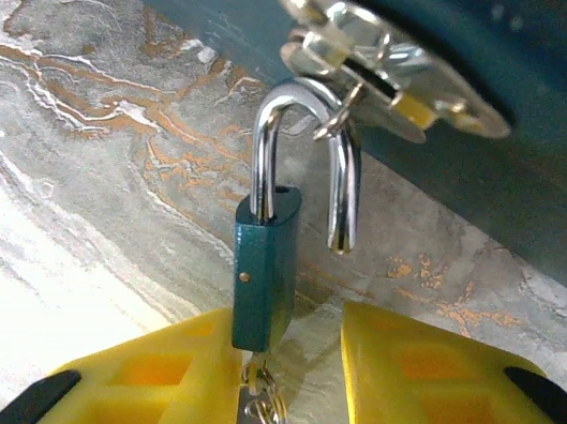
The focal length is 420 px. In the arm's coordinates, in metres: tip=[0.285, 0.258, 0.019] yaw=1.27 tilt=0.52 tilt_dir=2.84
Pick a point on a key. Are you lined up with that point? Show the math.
Key: pixel (256, 405)
Going straight down, the gripper lands at: (292, 325)
Offset right in the image: about -0.008 m
Offset up in the image: about -0.018 m
Image right, in the arm's axes = (cos(yaw), sin(yaw)) = (cos(1.27), sin(1.27)) = (0.296, 0.955)
Image up, in the arm's axes = (-sin(yaw), cos(yaw)) = (-0.955, 0.296)
Move = offset right * image right + offset up * image up = -0.008 * (0.296, 0.955) + (-0.018) * (-0.955, 0.296) = (0.015, -0.013) m
New position = tip + move = (0.285, 0.258) + (0.015, -0.013) = (0.300, 0.245) m
Length of the move = sqrt(0.015^2 + (-0.013)^2) = 0.01985 m
Lined up (within 0.02 m)? 0.01985 < 0.02, so yes
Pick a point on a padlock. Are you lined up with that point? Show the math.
Padlock: pixel (266, 269)
Going straight down, the gripper lands at: (292, 325)
Offset right in the image: about -0.005 m
Offset up in the image: about 0.015 m
Image right, in the arm's axes = (cos(yaw), sin(yaw)) = (cos(1.27), sin(1.27)) = (0.296, 0.955)
Image up, in the arm's axes = (-sin(yaw), cos(yaw)) = (-0.955, 0.296)
Move = offset right * image right + offset up * image up = -0.005 * (0.296, 0.955) + 0.015 * (-0.955, 0.296) = (-0.016, 0.000) m
New position = tip + move = (0.285, 0.258) + (-0.016, 0.000) = (0.269, 0.258) m
Length of the move = sqrt((-0.016)^2 + 0.000^2) = 0.016 m
Lined up (within 0.02 m)? 0.016 < 0.02, so yes
